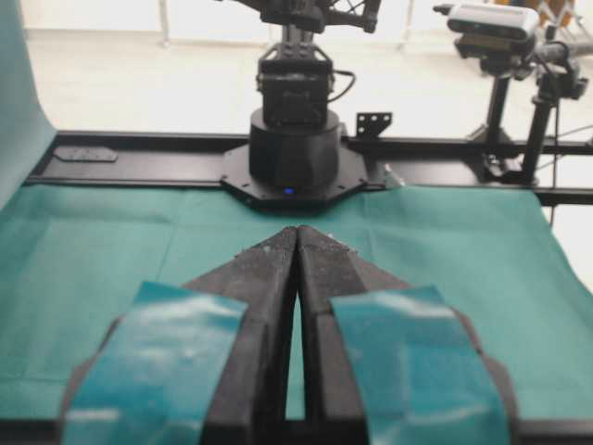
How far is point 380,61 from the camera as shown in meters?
3.94

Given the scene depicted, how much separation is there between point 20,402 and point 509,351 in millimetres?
427

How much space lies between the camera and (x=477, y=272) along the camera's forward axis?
0.65 metres

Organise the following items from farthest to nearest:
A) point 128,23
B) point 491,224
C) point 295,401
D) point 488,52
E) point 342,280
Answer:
1. point 128,23
2. point 491,224
3. point 488,52
4. point 295,401
5. point 342,280

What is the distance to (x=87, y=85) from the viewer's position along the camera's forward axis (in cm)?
353.2

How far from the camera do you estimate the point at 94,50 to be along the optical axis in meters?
4.15

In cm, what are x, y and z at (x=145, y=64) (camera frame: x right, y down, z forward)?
(-93.0, -102.3, 389.8)

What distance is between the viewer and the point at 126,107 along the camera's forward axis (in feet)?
10.63

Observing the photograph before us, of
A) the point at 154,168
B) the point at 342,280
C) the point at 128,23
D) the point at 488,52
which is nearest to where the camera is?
the point at 342,280

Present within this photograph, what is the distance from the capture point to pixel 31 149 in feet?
2.80

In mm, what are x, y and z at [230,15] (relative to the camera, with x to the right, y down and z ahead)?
(-383, -1388, 4013)

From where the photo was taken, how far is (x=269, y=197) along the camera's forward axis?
2.465 ft

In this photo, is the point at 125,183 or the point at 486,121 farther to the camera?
the point at 486,121

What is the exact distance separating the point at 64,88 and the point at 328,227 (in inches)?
124.88

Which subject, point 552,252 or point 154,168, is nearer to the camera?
point 552,252

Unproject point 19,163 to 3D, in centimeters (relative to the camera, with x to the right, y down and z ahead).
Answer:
(-37.0, -7.7, 81.7)

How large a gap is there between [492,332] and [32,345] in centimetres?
42.9

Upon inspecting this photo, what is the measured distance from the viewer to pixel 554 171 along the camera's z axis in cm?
82.8

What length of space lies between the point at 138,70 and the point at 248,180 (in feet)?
10.65

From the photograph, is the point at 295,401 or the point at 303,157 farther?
the point at 303,157

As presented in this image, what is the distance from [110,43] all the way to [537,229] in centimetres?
414.6

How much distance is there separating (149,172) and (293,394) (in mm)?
464

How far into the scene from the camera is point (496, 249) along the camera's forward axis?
2.241 ft
